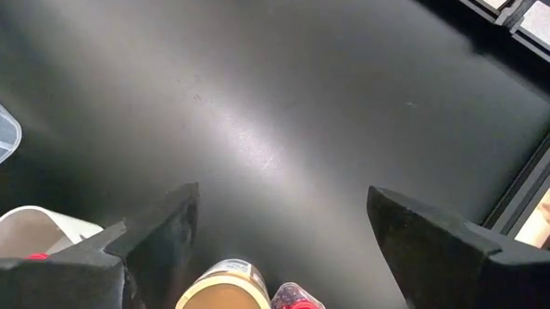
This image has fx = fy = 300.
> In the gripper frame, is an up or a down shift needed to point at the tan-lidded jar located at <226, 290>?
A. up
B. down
B
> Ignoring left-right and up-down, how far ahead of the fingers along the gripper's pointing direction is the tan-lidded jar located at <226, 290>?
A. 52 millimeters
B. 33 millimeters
B
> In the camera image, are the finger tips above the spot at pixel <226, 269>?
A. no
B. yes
B
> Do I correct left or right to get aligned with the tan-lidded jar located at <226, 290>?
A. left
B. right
A
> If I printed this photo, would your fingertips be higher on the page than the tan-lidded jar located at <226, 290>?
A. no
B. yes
B
